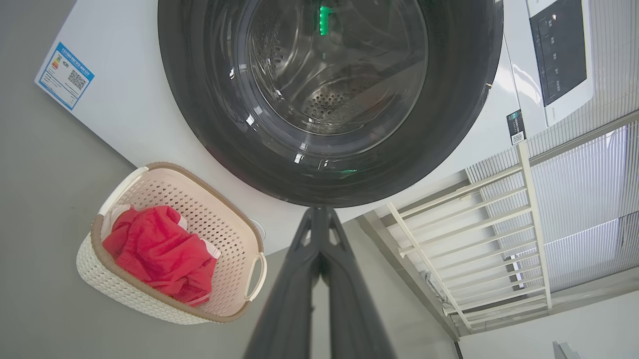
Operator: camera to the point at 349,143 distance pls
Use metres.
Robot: 0.477 metres
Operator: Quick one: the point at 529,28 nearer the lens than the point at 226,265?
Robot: yes
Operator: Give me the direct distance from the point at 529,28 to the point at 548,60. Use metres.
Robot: 0.056 metres
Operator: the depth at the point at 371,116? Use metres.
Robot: 0.448 metres
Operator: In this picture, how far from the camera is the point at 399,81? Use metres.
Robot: 0.403 metres
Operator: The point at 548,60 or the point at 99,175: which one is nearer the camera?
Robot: the point at 548,60
